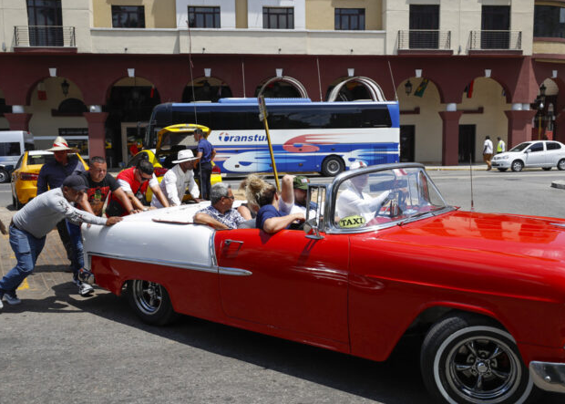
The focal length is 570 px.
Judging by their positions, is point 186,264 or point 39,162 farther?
point 39,162

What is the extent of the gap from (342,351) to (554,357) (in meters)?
1.36

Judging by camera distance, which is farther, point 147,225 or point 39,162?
point 39,162

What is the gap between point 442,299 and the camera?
3.48m

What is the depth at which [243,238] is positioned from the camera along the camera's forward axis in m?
4.51

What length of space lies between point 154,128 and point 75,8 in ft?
28.1

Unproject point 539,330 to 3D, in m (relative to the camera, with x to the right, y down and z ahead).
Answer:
(1.43, 0.72, 3.18)

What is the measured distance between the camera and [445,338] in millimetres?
3458

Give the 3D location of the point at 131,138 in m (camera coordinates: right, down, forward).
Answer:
(-8.03, -3.40, 30.79)

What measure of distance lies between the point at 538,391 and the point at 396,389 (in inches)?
37.9

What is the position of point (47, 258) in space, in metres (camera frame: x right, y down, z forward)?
(-3.39, 0.82, 8.40)

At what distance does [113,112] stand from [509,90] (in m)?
20.7

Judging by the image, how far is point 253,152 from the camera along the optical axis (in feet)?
75.8

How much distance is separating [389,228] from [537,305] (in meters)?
1.27

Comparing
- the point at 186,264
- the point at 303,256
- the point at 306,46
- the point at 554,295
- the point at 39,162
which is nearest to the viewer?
the point at 554,295

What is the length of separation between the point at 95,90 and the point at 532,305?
2648cm

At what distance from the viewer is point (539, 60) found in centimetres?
2939

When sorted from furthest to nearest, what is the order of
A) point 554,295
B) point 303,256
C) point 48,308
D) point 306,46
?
point 306,46, point 48,308, point 303,256, point 554,295

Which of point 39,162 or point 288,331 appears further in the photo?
point 39,162

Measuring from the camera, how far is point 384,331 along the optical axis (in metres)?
3.73

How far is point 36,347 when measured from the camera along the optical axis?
16.1ft

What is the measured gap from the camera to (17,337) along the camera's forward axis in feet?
17.0

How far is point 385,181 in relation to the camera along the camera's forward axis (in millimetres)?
4478
